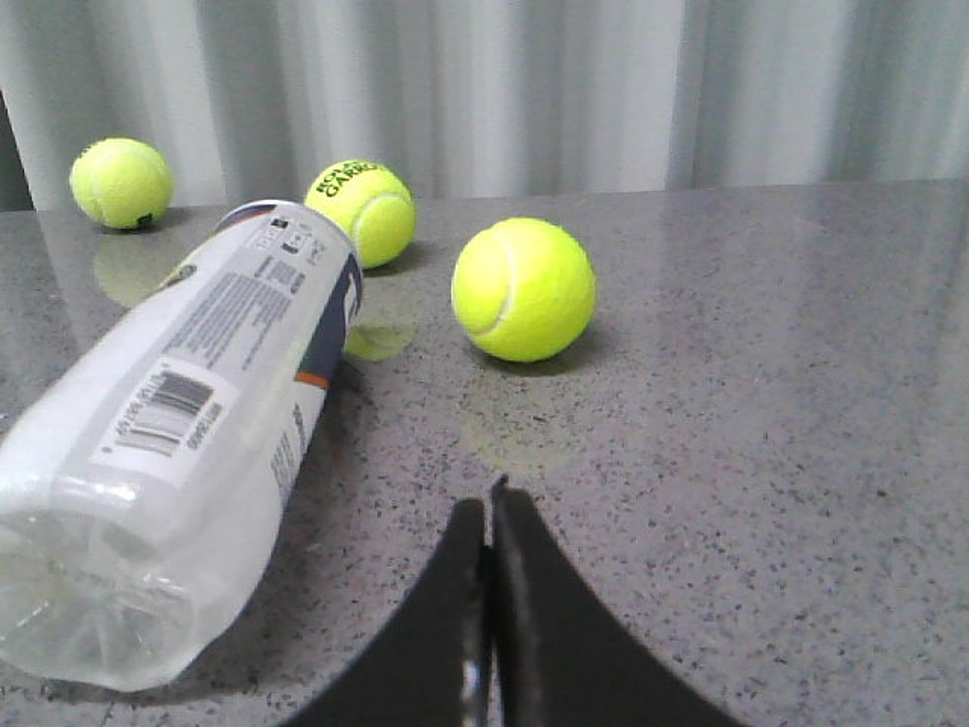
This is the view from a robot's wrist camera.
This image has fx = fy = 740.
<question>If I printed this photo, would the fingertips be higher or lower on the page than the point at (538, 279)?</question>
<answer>Lower</answer>
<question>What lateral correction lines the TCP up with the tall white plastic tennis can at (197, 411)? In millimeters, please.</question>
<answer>Left: 78 mm</answer>
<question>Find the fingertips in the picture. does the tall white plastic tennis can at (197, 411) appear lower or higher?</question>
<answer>Higher</answer>
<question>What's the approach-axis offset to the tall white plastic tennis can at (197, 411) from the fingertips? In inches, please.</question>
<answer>3.1 in</answer>
